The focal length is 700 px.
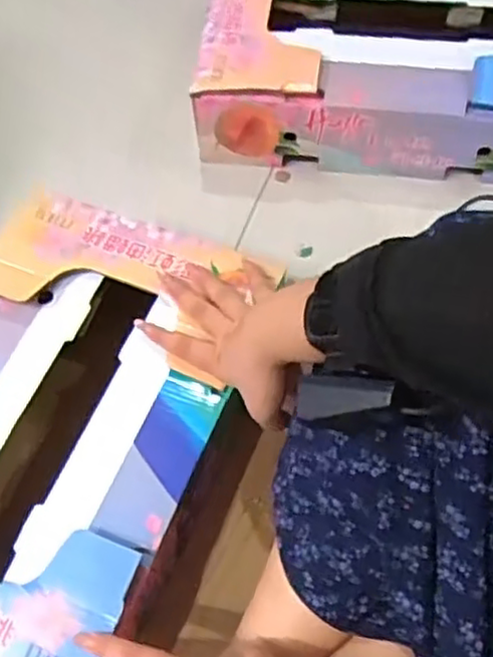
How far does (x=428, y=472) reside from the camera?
448mm

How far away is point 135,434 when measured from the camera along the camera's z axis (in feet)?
1.789

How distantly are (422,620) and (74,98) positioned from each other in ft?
3.043

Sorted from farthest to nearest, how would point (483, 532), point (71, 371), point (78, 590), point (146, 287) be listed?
1. point (71, 371)
2. point (146, 287)
3. point (78, 590)
4. point (483, 532)

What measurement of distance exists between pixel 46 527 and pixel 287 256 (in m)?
0.384

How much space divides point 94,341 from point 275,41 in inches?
14.09

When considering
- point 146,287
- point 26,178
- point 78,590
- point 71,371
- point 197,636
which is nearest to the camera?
point 78,590

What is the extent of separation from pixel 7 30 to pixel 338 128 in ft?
1.928

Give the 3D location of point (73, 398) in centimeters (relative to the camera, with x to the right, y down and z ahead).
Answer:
(-16.9, 7.0, 67.2)

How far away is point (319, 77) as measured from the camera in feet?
2.391

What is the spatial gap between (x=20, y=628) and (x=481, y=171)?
0.637 metres

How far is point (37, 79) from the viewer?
43.39 inches

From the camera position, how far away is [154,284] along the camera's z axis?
60.7cm

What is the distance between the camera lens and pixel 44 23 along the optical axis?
1.042 metres

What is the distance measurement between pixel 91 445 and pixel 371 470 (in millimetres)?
224

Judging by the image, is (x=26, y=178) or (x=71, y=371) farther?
(x=26, y=178)

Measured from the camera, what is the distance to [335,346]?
0.433 metres

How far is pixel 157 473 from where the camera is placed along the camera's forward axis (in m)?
0.532

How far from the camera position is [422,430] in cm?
45.1

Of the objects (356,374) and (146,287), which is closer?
(356,374)

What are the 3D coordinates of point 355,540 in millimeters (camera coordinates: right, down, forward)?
(75, 145, 462)

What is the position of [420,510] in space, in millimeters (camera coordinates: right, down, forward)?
(114, 120, 449)
